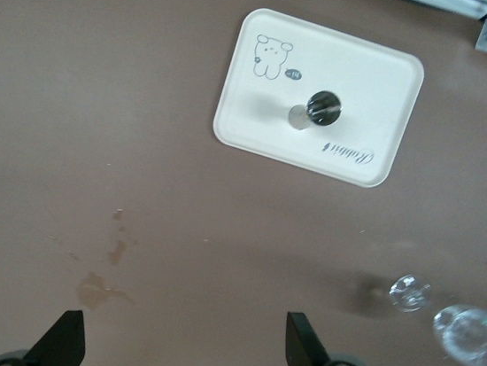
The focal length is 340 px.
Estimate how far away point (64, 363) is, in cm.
13.1
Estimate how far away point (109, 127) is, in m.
0.57
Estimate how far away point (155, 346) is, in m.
0.63
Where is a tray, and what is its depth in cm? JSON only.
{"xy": [381, 85], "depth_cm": 56.3}
